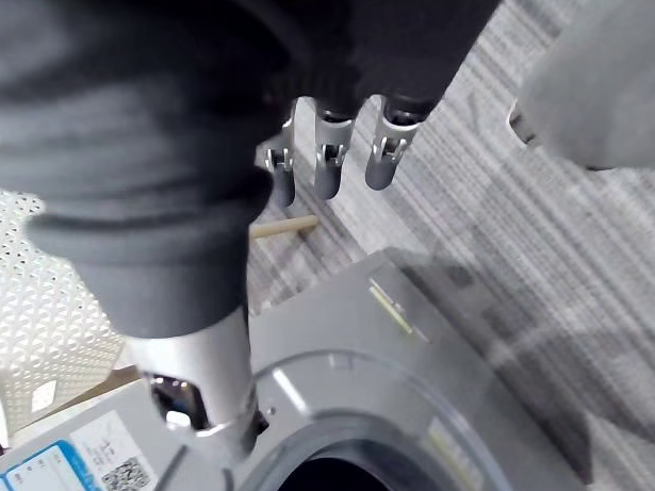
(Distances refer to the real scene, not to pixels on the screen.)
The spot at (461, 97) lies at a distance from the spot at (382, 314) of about 374 mm.
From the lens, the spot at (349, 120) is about 147 mm away.
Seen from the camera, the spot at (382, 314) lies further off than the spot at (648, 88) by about 325 mm.
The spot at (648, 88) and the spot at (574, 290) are 374 mm apart.
